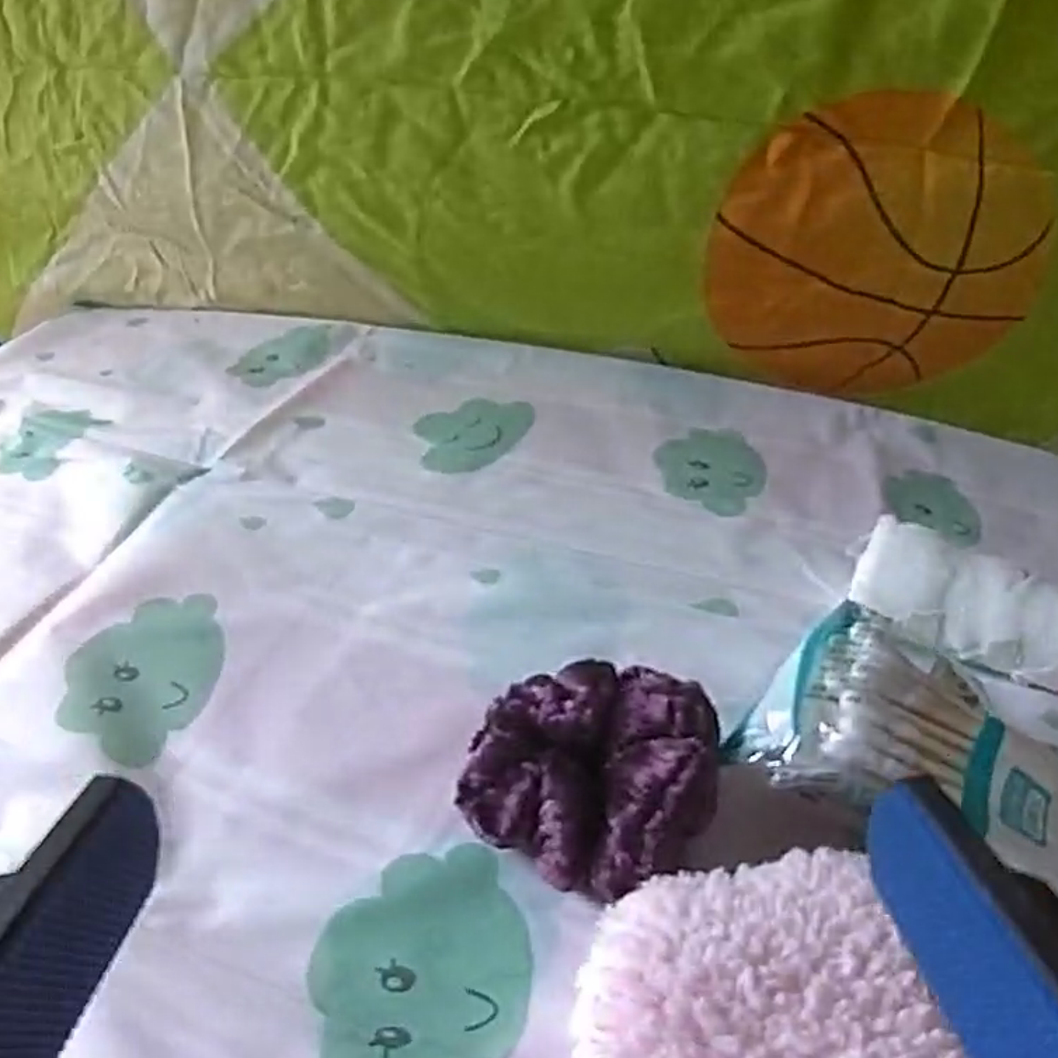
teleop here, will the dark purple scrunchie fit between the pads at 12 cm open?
Yes

